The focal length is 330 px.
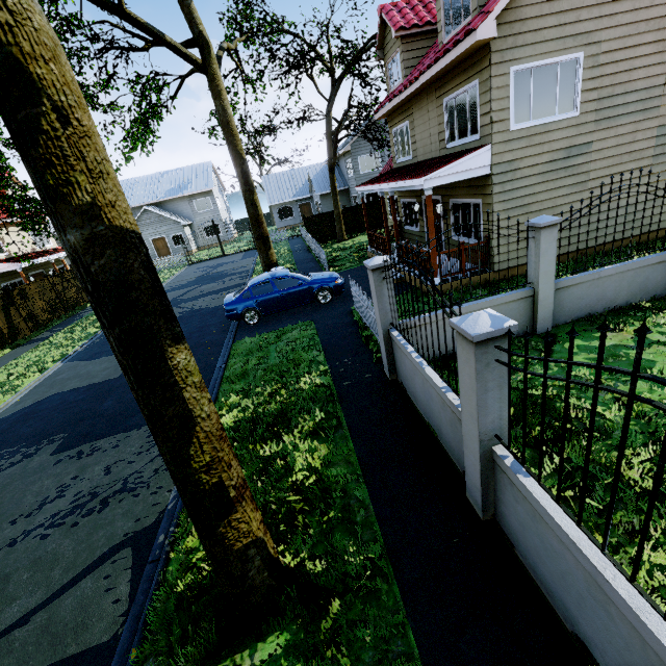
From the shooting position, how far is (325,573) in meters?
3.58

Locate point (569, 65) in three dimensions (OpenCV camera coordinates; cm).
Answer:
(607, -687, 854)

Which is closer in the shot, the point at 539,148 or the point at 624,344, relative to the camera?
the point at 624,344

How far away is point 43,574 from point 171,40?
18456 millimetres

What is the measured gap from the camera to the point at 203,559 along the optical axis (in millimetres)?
4293

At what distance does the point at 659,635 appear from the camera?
1.93m

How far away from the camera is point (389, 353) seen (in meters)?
6.70

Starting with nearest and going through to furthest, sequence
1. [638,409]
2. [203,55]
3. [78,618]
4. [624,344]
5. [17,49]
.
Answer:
[17,49] → [78,618] → [638,409] → [624,344] → [203,55]

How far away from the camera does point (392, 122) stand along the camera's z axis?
48.9 feet

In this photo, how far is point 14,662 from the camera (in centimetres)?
367

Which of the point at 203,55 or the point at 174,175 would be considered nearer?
the point at 203,55

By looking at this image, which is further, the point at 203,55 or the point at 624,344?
the point at 203,55

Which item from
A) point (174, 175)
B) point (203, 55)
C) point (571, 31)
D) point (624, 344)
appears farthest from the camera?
point (174, 175)

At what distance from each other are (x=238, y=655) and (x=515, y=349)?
645cm

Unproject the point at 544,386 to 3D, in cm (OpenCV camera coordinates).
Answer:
(154, 39, 243)

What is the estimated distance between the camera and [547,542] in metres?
2.85

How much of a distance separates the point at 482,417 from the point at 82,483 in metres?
7.02

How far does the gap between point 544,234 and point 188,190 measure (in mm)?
40190

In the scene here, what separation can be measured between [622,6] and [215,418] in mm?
13097

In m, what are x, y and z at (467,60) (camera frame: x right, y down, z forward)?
(3.63, -7.34, 8.98)

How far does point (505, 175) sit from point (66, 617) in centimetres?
1234

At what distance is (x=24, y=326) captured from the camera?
17516 mm

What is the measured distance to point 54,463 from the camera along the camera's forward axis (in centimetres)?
691
